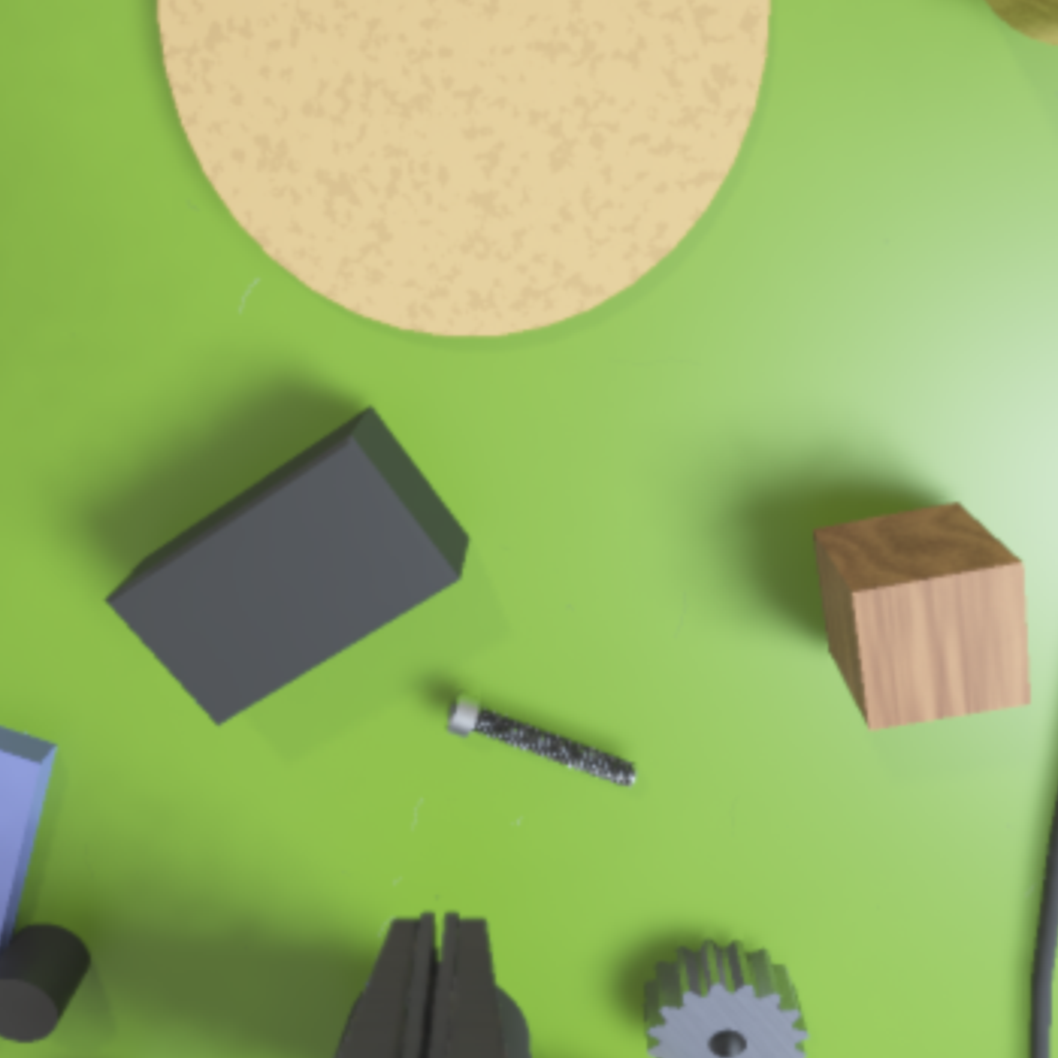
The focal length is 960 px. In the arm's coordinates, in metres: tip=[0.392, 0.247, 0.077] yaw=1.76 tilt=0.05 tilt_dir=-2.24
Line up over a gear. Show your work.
Gear: at (723, 1020)
Going straight down, the gripper lands at: (499, 555)
Error right in the image ≈ 0.051 m
Error up in the image ≈ -0.112 m
Image right, in the arm's axes = (cos(yaw), sin(yaw)) = (cos(1.76), sin(1.76)) = (-0.188, 0.982)
Image up, in the arm's axes = (-sin(yaw), cos(yaw)) = (-0.982, -0.188)
Move = error right × image right + error up × image up = 0.051 × (-0.188, 0.982) + (-0.112) × (-0.982, -0.188) = (0.100, 0.071) m
Target = tip + move = (0.392, 0.247) + (0.100, 0.071) = (0.492, 0.318) m
Length of the move = √(0.100² + 0.071²) = 0.123 m
Lined up before moving (within 0.02 m)? 0.123 ≥ 0.02, so no
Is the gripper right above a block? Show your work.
Block: at (294, 569)
Going straight down, the gripper lands at: (499, 555)
Error right in the image ≈ -0.036 m
Error up in the image ≈ 0.007 m
Image right, in the arm's axes = (cos(yaw), sin(yaw)) = (cos(1.76), sin(1.76)) = (-0.188, 0.982)
Image up, in the arm's axes = (-sin(yaw), cos(yaw)) = (-0.982, -0.188)
Move = error right × image right + error up × image up = -0.036 × (-0.188, 0.982) + 0.007 × (-0.982, -0.188) = (0.000, -0.037) m
Target = tip + move = (0.392, 0.247) + (0.000, -0.037) = (0.392, 0.210) m
Length of the move = √(0.000² + (-0.037)²) = 0.037 m
Lined up (within 0.02 m)? 0.037 ≥ 0.02, so no
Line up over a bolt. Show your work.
Bolt: at (536, 742)
Going straight down, the gripper lands at: (499, 555)
Error right in the image ≈ 0.008 m
Error up in the image ≈ -0.040 m
Image right, in the arm's axes = (cos(yaw), sin(yaw)) = (cos(1.76), sin(1.76)) = (-0.188, 0.982)
Image up, in the arm's axes = (-sin(yaw), cos(yaw)) = (-0.982, -0.188)
Move = error right × image right + error up × image up = 0.008 × (-0.188, 0.982) + (-0.040) × (-0.982, -0.188) = (0.038, 0.015) m
Target = tip + move = (0.392, 0.247) + (0.038, 0.015) = (0.430, 0.262) m
Length of the move = √(0.038² + 0.015²) = 0.041 m
Lined up before moving (within 0.02 m)? 0.041 ≥ 0.02, so no
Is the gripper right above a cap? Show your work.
Cap: at (31, 983)
Going straight down, the gripper lands at: (499, 555)
Error right in the image ≈ -0.109 m
Error up in the image ≈ -0.101 m
Image right, in the arm's axes = (cos(yaw), sin(yaw)) = (cos(1.76), sin(1.76)) = (-0.188, 0.982)
Image up, in the arm's axes = (-sin(yaw), cos(yaw)) = (-0.982, -0.188)
Move = error right × image right + error up × image up = -0.109 × (-0.188, 0.982) + (-0.101) × (-0.982, -0.188) = (0.120, -0.088) m
Target = tip + move = (0.392, 0.247) + (0.120, -0.088) = (0.512, 0.159) m
Length of the move = √(0.120² + (-0.088)²) = 0.149 m
Lined up (within 0.02 m)? 0.149 ≥ 0.02, so no
